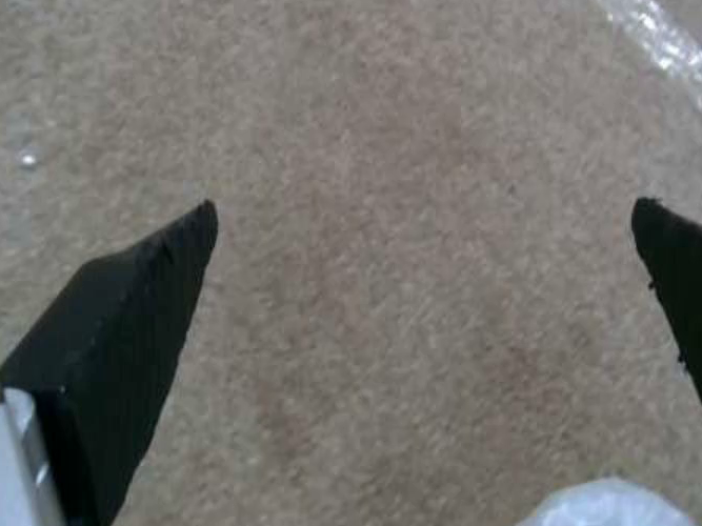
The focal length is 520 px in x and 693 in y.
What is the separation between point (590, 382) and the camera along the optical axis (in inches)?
8.62

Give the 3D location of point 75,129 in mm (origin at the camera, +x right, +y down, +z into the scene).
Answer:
(-122, -45, 235)

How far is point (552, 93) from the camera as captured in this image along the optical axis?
0.28 metres

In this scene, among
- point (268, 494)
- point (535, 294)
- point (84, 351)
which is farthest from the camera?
point (535, 294)

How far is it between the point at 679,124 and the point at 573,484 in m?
0.18

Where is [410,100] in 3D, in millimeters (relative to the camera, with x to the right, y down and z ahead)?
(32, -64, 264)

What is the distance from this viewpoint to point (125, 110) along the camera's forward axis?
0.24m

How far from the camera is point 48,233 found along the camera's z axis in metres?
0.22

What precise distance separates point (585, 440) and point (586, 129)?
0.428 ft

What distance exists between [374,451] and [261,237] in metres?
0.08

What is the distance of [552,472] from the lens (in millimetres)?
203

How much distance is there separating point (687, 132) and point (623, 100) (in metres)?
0.04

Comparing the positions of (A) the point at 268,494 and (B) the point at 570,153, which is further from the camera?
(B) the point at 570,153

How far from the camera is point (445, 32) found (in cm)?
28.5

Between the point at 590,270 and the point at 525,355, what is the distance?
51 mm

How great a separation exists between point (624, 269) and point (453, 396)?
0.10 m

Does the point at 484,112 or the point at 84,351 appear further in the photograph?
the point at 484,112

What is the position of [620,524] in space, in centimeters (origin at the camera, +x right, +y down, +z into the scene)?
(9.4, 6.9, 17.7)

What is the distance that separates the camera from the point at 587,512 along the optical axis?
18.1 centimetres

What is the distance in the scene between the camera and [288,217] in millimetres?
232

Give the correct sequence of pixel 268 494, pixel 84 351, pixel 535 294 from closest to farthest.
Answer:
pixel 84 351 → pixel 268 494 → pixel 535 294

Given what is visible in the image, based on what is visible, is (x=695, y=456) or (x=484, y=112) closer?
(x=695, y=456)

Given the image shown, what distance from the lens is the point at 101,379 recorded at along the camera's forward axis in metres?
0.08
